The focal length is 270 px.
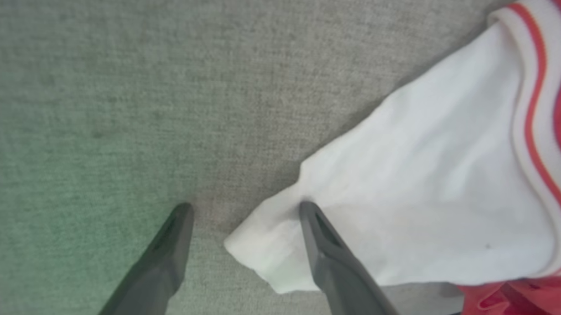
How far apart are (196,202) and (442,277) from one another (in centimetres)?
12.7

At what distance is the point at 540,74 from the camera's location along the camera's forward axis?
9.9 centimetres

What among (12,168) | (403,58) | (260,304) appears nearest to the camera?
(12,168)

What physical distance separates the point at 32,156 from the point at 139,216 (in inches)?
1.35

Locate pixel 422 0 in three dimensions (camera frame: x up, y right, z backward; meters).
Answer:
(0.045, 0.041, -0.082)

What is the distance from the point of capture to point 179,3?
0.064 metres

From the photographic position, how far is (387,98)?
95 millimetres

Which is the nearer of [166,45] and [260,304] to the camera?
[166,45]

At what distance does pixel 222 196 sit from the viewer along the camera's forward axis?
90mm

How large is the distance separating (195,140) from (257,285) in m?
0.074

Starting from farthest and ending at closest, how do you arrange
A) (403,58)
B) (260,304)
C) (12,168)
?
(260,304) > (403,58) > (12,168)

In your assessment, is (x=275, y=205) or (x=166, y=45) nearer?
(x=166, y=45)

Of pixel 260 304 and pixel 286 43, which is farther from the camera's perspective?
pixel 260 304

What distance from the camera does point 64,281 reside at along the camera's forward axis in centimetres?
8.7

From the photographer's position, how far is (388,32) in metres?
0.083

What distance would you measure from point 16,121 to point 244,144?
0.201 ft

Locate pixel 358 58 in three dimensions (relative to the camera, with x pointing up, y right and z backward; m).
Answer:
(0.029, 0.023, -0.083)

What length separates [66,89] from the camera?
6.3cm

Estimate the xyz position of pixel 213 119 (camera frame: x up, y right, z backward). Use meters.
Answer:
(0.011, -0.019, -0.078)

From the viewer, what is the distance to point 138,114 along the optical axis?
0.071 m

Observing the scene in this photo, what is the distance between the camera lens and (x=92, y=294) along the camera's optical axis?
0.094m

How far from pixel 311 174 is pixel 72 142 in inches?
2.93

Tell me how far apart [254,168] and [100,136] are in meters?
0.046
